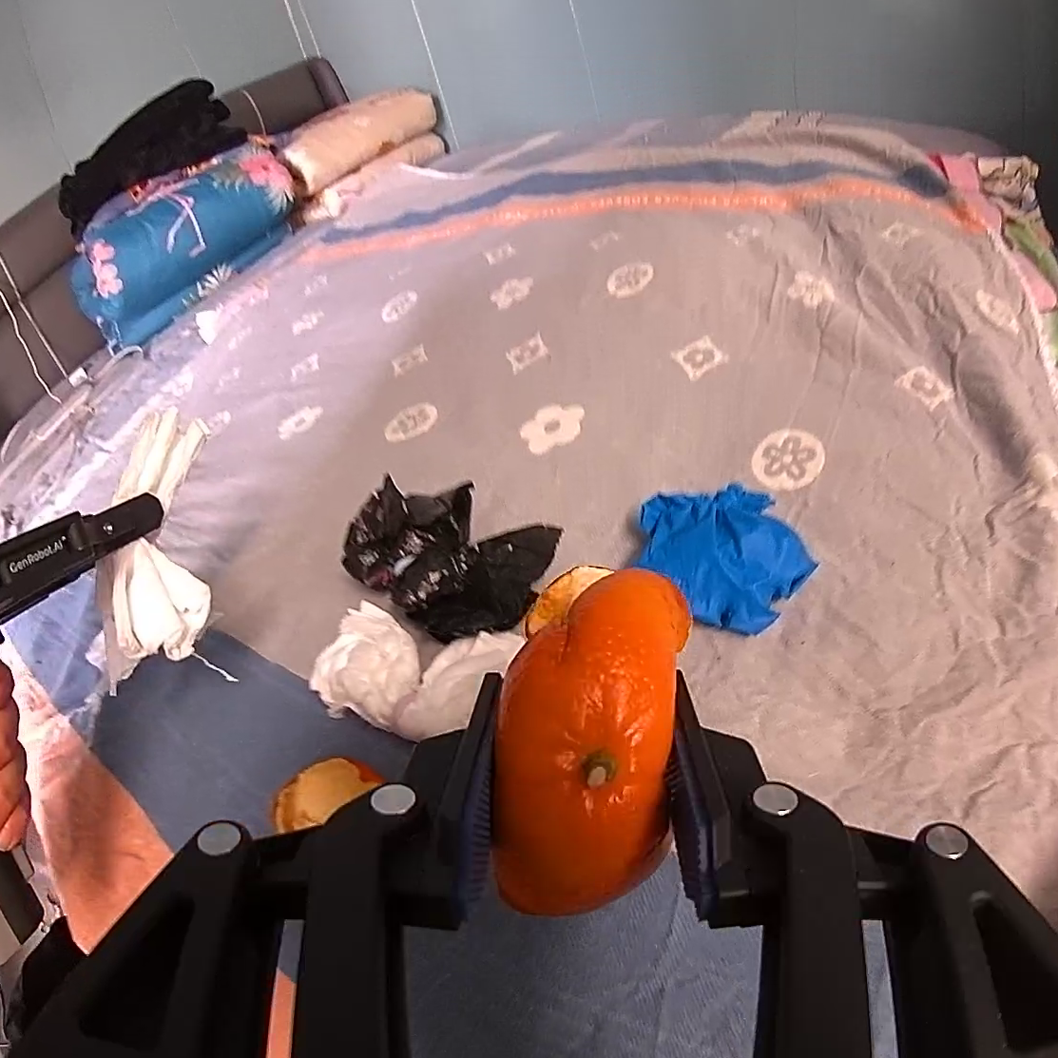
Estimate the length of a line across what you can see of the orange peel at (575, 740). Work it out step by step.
Actual size ≈ 3.0 cm
Edges: (496, 732), (670, 751)
Size in pixels = sqrt((670 - 496)^2 + (751 - 732)^2) = 175 px
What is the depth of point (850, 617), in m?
0.241
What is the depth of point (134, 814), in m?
0.238
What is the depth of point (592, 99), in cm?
137.5
